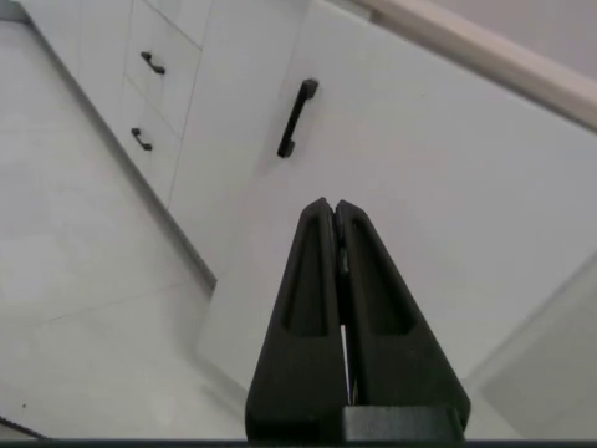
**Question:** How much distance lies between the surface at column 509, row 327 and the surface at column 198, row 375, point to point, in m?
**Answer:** about 0.620 meters

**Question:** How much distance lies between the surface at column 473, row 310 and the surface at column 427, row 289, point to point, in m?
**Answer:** about 0.067 meters

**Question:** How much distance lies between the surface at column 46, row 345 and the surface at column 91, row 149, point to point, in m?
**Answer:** about 0.765 meters

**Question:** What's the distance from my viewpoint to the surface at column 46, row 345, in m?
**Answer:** about 0.807 meters

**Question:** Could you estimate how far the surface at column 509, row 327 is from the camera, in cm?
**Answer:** about 47.5 centimeters

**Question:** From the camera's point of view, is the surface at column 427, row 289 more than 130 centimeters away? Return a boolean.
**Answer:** false

